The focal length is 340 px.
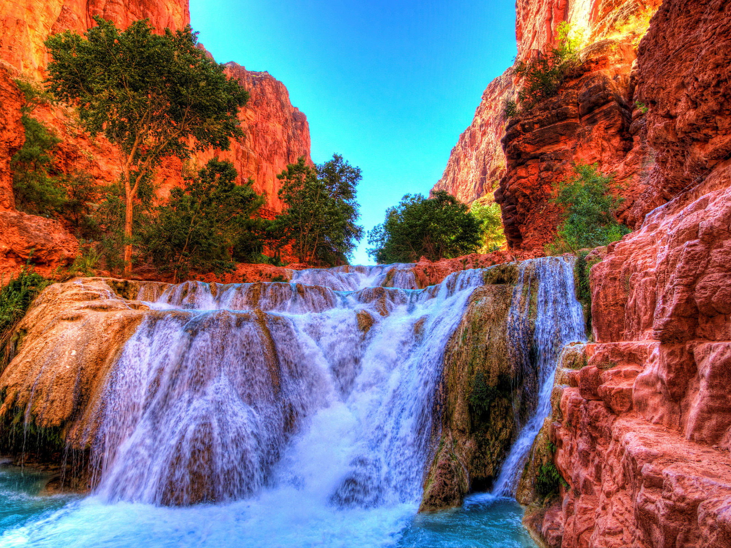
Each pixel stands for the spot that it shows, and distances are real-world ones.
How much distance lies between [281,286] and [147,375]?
6398 mm

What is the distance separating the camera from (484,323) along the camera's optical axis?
7.20 m

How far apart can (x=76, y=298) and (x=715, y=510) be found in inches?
412

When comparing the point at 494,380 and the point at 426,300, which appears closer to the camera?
the point at 494,380

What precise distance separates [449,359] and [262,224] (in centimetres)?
1931

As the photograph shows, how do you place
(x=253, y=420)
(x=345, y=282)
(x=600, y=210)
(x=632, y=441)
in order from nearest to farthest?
(x=632, y=441)
(x=253, y=420)
(x=600, y=210)
(x=345, y=282)

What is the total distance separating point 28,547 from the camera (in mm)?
3942

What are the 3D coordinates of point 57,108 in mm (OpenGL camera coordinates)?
(-20339, 10934, -20839)

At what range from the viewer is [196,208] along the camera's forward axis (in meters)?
16.5

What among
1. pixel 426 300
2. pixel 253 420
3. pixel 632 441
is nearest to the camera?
pixel 632 441

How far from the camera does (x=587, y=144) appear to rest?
18439 millimetres

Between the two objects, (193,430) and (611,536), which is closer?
(611,536)

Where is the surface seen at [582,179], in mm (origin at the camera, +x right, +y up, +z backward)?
(9407, 4117, -15276)

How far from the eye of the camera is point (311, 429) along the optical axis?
6.90 meters

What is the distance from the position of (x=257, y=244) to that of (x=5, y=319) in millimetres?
16256

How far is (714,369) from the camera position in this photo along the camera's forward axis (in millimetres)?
2354

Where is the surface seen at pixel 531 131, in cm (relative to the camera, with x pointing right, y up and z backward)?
(973, 844, -2051)

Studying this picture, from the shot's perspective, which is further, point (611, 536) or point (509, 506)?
point (509, 506)

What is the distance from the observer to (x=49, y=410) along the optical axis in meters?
5.82

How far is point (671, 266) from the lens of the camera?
3.08m

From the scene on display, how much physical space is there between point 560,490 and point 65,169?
82.8 feet

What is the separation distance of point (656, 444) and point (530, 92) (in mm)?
23645

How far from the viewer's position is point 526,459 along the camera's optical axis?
5.61 meters
